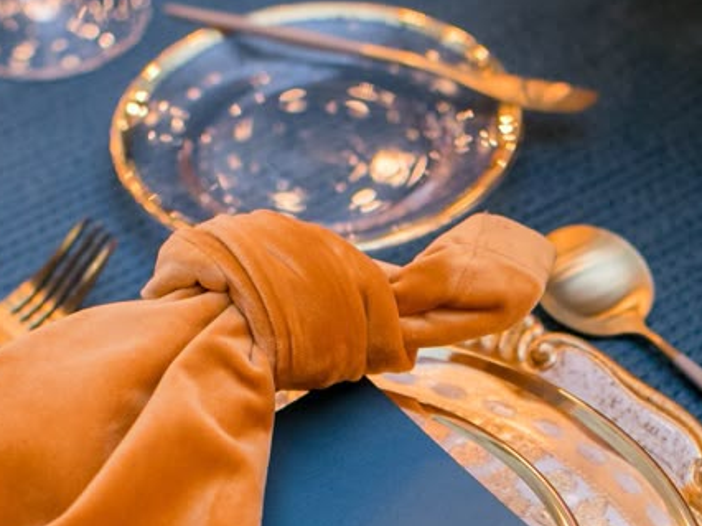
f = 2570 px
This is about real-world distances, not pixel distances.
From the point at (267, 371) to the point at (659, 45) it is 13.0 inches.
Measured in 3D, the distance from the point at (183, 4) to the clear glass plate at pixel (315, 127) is 4.6 inches.
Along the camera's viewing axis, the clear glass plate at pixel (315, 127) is 39.5 inches out.
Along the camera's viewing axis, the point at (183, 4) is 42.6 inches out.
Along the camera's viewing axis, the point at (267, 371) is 31.5 inches out.
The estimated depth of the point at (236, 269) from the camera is 31.6 inches.
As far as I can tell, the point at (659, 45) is 41.3 inches from the camera.
